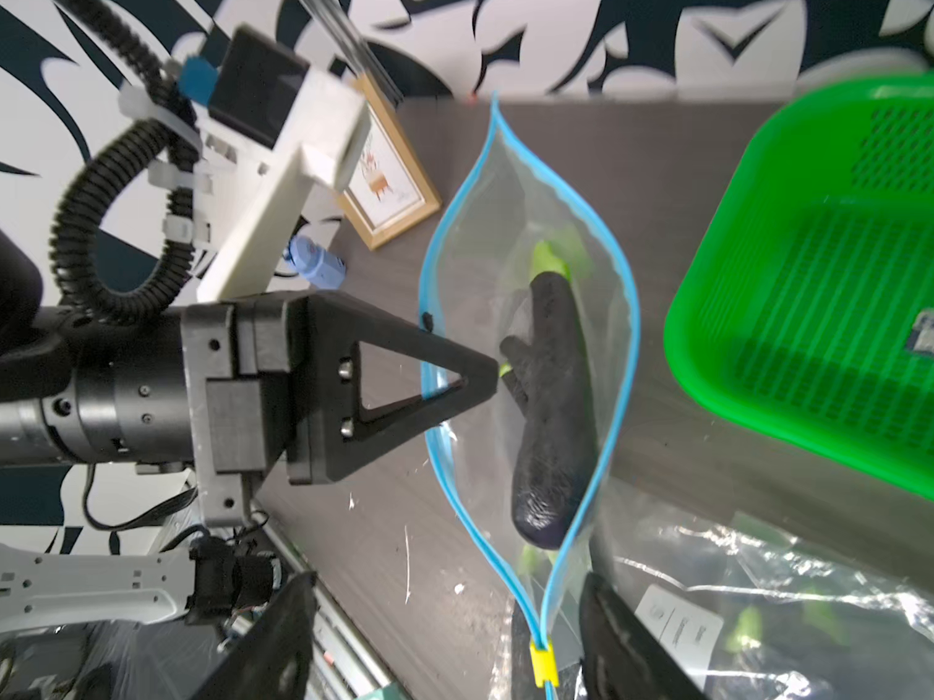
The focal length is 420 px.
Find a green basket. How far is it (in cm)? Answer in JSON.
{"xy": [892, 209], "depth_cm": 34.2}
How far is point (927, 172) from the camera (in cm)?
31.4
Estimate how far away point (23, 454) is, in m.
0.143
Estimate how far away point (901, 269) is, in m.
0.329
